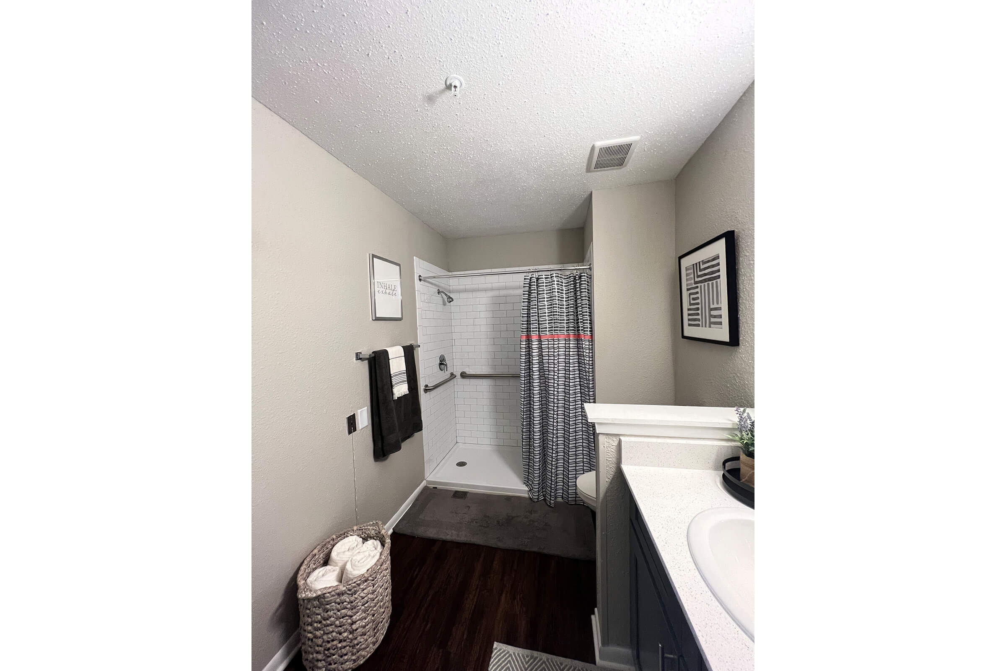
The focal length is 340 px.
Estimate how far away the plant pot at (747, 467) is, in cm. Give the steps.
Endpoints: (746, 454), (746, 484)
True span ≈ 7.9 cm
Apparent span = 484 - 454 = 30 px
Depth = focal length × true span / apparent span = 340 × 7.9 / 30 = 89.5 cm
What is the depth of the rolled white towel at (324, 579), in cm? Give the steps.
Endpoints: (306, 581), (341, 573)
True span ≈ 12.8 cm
Apparent span = √((341 - 306)² + (581 - 573)²) = 36 px
Depth = focal length × true span / apparent span = 340 × 12.8 / 36 = 120.9 cm
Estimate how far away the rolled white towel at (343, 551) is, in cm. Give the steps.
Endpoints: (356, 535), (330, 565)
True span ≈ 15.1 cm
Apparent span = √((356 - 330)² + (565 - 535)²) = 40 px
Depth = focal length × true span / apparent span = 340 × 15.1 / 40 = 128.3 cm
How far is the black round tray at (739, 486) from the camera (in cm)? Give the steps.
Endpoints: (728, 457), (752, 508)
True span ≈ 14.5 cm
Apparent span = √((752 - 728)² + (508 - 457)²) = 56 px
Depth = focal length × true span / apparent span = 340 × 14.5 / 56 = 88.0 cm
